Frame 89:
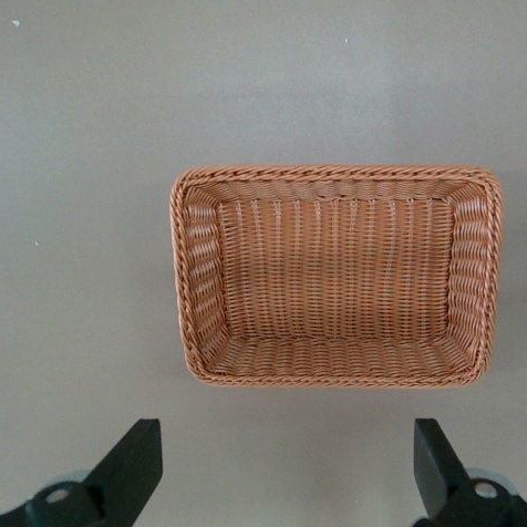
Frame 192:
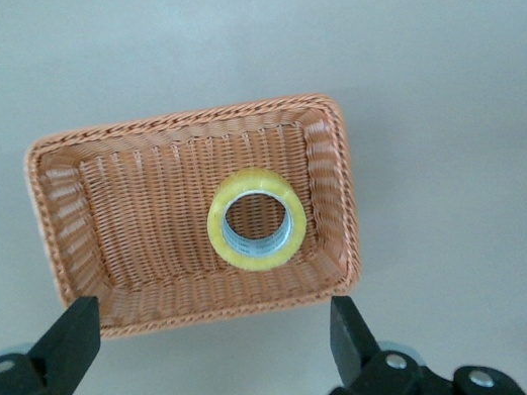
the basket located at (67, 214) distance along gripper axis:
28 centimetres.
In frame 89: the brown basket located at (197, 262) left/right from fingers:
12 centimetres to the left.
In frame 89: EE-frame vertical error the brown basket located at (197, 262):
4 centimetres up.
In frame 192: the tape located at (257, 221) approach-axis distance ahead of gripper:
33 centimetres.
